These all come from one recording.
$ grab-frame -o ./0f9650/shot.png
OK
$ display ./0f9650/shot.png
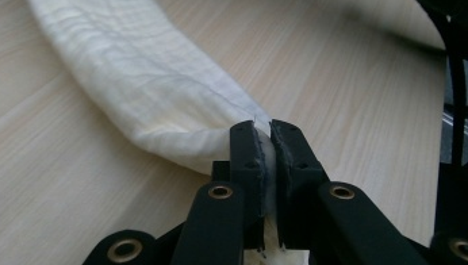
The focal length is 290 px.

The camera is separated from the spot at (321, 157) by 7.1 inches.
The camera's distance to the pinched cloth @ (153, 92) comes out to 6.2 inches.
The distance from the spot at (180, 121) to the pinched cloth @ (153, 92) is 0.9 inches.
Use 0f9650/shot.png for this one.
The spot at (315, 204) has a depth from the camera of 2.9 inches.
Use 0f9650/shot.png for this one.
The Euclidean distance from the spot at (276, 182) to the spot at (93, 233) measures 3.5 inches.
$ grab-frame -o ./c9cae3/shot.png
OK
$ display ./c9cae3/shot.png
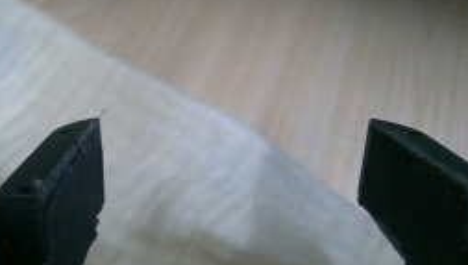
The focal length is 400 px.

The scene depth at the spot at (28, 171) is 2.8 inches.
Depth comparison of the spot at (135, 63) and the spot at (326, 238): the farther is the spot at (135, 63).
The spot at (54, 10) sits 7.6 inches from the camera.
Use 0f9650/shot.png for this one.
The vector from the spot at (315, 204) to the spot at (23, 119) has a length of 5.8 inches.
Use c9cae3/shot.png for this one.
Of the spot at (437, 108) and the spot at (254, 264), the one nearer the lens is the spot at (254, 264).
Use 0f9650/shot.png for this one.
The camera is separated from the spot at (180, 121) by 6.2 inches.
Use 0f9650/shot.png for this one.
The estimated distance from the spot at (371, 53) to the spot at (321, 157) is 4.9 inches.
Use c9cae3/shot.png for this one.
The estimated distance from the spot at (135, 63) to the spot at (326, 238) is 4.4 inches.
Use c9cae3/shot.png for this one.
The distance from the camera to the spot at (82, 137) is 3.4 inches.
